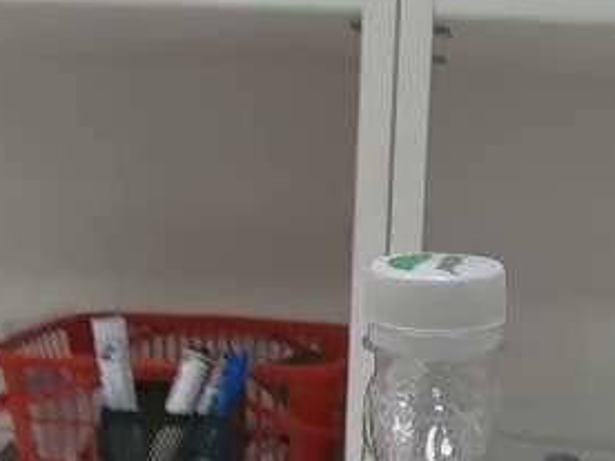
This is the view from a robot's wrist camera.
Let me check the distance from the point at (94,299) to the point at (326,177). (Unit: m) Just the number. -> 0.224
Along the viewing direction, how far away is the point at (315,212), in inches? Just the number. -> 28.7
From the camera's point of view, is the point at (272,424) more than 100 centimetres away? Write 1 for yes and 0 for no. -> 0
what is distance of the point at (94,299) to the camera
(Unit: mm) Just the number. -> 759
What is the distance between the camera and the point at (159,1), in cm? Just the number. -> 49.0
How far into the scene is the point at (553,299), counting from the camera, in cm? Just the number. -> 71.0
